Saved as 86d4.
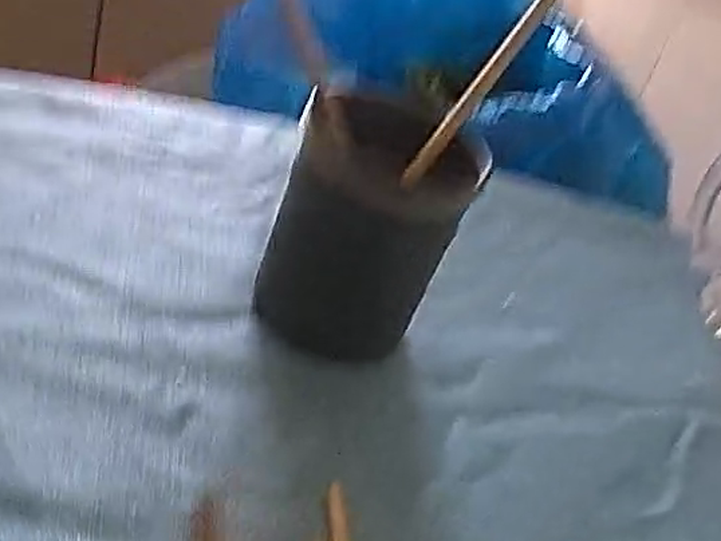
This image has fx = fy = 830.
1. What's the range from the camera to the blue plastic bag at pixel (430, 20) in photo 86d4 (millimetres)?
The depth is 738 mm.
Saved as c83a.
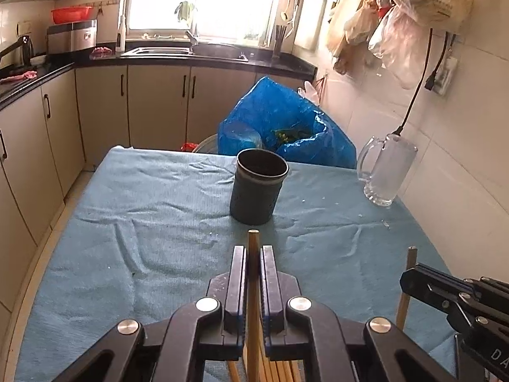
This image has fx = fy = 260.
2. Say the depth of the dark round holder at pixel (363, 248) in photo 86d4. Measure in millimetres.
Its depth is about 326 mm.
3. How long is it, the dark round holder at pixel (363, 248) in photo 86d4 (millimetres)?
About 129 mm, I think.
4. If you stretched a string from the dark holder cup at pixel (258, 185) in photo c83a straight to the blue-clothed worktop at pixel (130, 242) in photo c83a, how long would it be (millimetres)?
Roughly 205 mm.
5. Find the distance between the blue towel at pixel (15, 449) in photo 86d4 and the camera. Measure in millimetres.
Approximately 294 mm.
